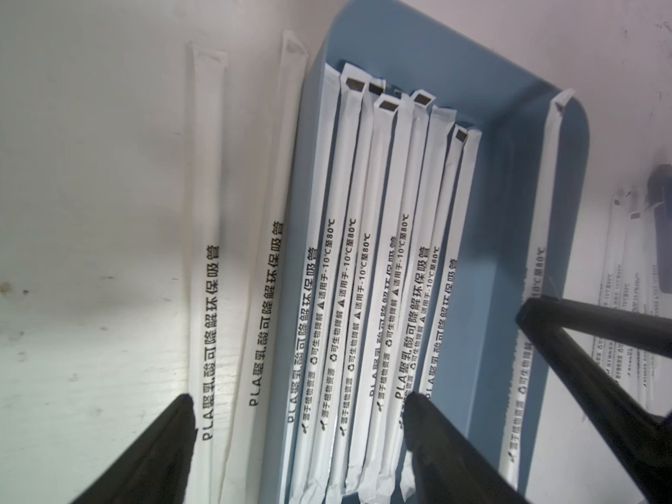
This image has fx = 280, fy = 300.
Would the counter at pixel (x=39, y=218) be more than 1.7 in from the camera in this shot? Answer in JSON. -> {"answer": true}
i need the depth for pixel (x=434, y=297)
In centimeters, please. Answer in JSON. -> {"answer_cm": 19.8}
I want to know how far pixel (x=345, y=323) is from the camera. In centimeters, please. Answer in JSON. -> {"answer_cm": 17.0}
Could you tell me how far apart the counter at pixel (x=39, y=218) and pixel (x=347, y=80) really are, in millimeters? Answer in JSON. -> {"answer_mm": 149}
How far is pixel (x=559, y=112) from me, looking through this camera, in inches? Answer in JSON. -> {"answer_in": 6.5}
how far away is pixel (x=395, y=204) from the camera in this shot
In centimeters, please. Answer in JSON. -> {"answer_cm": 16.9}
